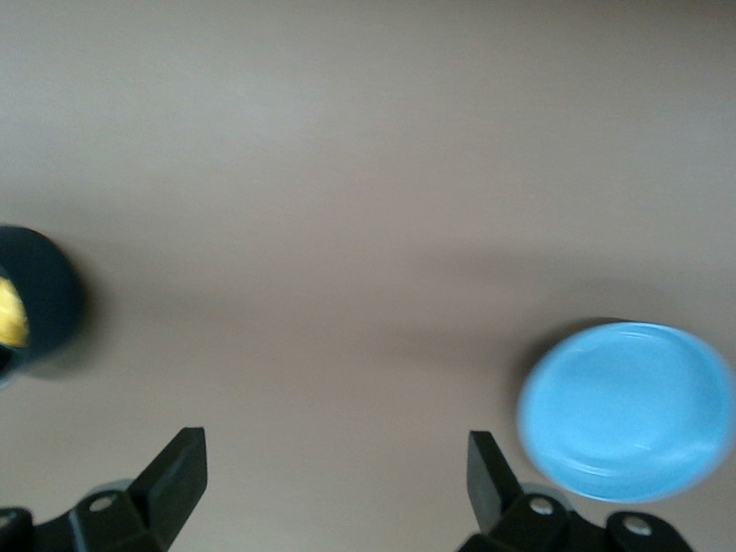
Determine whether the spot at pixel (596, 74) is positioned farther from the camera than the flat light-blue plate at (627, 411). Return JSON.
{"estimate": false}
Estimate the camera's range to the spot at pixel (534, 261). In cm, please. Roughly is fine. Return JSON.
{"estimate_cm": 44}
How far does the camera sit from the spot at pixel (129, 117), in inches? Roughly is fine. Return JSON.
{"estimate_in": 18}
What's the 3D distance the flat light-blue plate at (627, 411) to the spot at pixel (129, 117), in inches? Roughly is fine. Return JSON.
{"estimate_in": 23}
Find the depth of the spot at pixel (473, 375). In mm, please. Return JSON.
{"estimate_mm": 469}
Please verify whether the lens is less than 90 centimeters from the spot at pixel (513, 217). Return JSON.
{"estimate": true}
